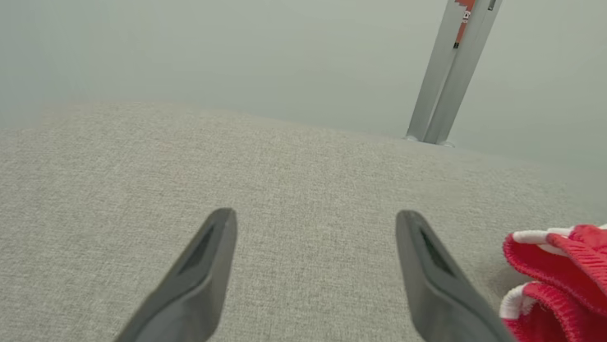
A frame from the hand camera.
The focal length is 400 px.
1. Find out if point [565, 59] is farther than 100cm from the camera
Nope.
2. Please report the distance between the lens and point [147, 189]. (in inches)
11.0in, roughly.
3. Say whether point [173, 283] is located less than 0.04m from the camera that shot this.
Nope.
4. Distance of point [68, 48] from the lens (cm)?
Looks like 69.5cm.
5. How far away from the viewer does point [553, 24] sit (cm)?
Estimated at 62.8cm.
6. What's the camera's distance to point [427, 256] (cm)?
Close to 8.6cm.
